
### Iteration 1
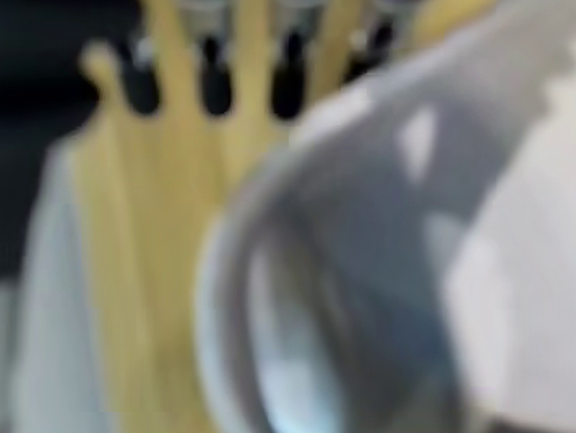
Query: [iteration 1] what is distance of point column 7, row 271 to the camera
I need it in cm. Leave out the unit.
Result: 8.6
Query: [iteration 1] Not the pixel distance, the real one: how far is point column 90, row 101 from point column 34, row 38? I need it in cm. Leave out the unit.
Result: 1.3

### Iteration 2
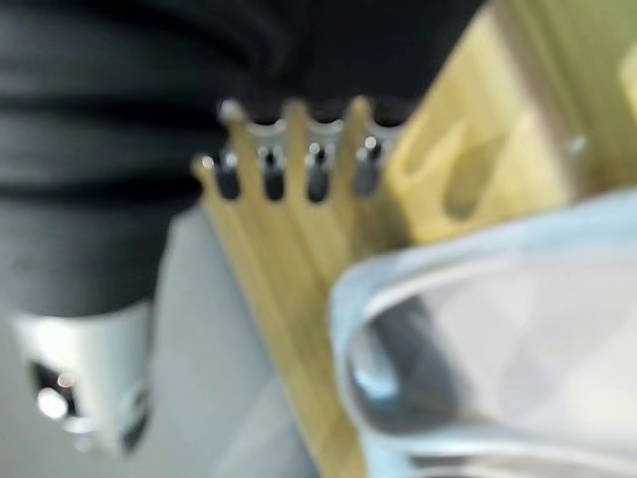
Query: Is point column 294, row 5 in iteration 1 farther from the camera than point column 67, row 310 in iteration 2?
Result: yes
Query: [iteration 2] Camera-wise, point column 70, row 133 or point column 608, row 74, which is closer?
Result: point column 70, row 133
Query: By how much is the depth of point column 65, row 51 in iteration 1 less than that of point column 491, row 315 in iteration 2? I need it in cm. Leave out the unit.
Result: 12.1
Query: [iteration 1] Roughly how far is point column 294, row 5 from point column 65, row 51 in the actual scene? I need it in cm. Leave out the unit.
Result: 6.8
